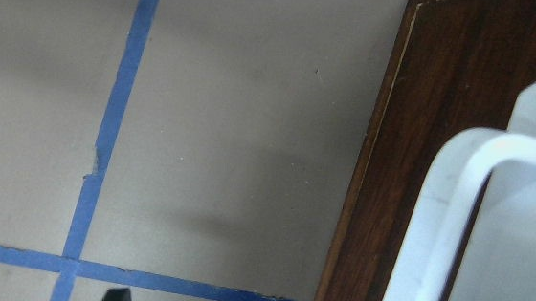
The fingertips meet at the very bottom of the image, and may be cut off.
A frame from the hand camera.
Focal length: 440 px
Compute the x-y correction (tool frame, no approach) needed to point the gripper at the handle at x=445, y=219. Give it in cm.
right 5.7; up 3.2

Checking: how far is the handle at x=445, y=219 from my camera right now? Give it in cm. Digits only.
14.3

